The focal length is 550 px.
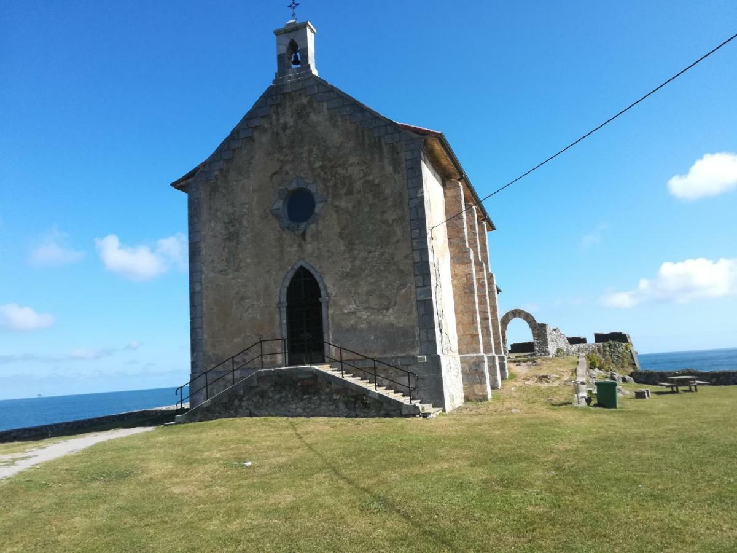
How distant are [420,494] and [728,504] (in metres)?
3.55

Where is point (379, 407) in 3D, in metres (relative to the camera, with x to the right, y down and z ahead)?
(0.29, 3.39, 14.37)

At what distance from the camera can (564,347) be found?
35438mm

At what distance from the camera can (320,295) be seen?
17.8 meters

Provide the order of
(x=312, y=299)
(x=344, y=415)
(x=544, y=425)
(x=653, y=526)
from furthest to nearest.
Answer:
(x=312, y=299)
(x=344, y=415)
(x=544, y=425)
(x=653, y=526)

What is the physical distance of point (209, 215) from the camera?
19.6 meters

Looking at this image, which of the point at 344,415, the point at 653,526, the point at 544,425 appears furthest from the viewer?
the point at 344,415

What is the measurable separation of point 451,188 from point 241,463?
14437 millimetres

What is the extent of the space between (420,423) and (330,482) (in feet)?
16.6

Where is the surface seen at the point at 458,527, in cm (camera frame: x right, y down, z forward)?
(99, 276, 609)

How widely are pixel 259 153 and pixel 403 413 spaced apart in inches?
413

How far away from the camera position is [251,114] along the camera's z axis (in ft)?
64.4

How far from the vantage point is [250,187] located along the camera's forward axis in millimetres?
19250

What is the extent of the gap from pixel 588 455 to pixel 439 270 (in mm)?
9910

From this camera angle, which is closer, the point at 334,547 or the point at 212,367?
the point at 334,547

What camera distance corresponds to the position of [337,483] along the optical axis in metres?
8.30

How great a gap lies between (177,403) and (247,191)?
842 centimetres

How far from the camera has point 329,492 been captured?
309 inches

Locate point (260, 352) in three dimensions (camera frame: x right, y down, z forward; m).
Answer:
(-3.59, 2.53, 18.33)

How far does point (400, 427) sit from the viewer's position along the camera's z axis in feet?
41.0

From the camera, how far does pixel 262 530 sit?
6484 millimetres

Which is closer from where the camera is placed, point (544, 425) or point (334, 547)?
point (334, 547)

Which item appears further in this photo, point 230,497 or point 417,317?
point 417,317
